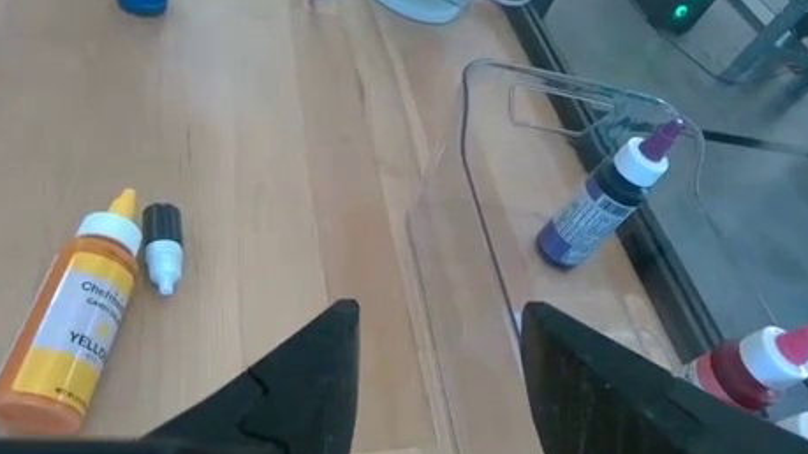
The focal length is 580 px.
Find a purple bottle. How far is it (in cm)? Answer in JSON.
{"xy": [622, 180], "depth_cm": 34.0}
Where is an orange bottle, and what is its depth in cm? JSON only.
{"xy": [39, 396], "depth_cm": 20.9}
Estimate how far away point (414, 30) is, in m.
0.522
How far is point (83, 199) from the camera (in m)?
0.300
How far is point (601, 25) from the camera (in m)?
2.967
